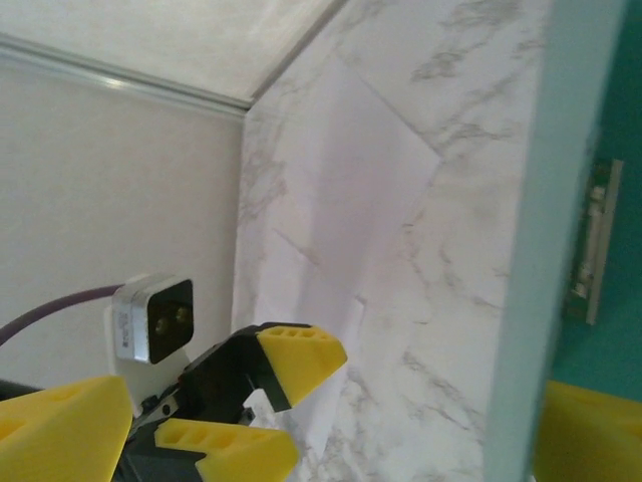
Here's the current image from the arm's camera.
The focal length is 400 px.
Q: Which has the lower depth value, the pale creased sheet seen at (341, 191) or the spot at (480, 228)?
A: The spot at (480, 228)
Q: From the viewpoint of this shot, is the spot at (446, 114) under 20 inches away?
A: Yep
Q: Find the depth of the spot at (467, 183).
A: Approx. 12.6 inches
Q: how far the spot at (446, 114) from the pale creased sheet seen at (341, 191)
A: Approx. 6.9 inches
